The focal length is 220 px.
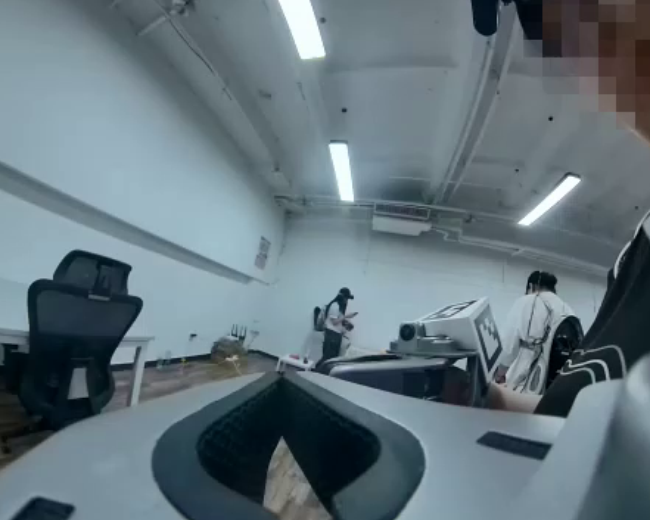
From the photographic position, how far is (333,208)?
13.848 feet

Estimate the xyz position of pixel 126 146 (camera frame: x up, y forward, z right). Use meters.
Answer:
(0.958, 1.230, -1.547)

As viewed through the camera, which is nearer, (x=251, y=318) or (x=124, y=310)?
(x=124, y=310)

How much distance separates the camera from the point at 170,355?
2.08m

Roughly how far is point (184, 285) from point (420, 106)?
3268mm

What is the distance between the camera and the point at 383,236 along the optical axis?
4075 mm

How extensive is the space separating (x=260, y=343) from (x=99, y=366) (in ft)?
11.29

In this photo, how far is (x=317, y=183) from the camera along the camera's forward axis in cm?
362.6

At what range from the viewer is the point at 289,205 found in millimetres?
4067

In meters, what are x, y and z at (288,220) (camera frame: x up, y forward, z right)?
(0.817, 4.452, -0.733)

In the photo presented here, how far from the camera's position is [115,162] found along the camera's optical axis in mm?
1174

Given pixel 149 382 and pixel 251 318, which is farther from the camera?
pixel 251 318

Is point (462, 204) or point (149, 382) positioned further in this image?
point (462, 204)

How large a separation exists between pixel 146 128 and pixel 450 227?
4.10 meters

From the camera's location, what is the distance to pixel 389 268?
394.2 centimetres

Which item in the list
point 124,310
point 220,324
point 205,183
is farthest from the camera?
point 220,324

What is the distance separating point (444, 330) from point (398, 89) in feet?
8.47

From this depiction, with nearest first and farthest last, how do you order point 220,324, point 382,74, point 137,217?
point 137,217 < point 382,74 < point 220,324

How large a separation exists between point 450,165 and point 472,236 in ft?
4.39

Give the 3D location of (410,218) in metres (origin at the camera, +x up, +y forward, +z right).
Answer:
(0.619, 3.377, 1.303)

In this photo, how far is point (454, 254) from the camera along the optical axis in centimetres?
381.6

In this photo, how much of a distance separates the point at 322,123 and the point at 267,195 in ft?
5.16

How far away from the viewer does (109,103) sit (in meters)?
0.99
